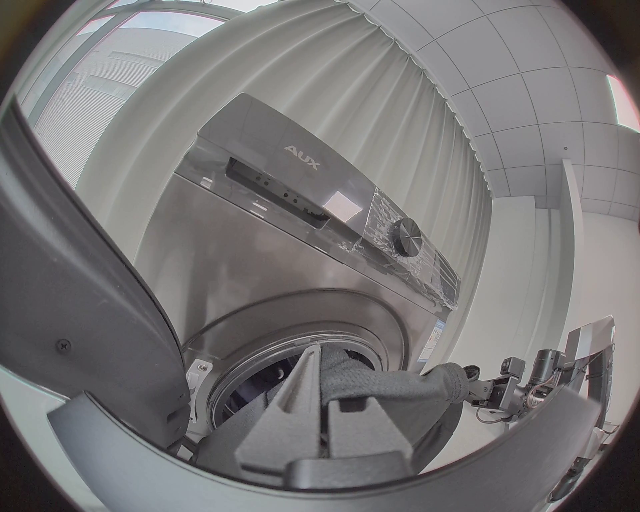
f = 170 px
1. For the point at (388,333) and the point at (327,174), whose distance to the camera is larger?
the point at (388,333)
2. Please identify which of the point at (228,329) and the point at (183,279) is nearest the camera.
the point at (183,279)
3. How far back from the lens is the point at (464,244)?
142.1 cm
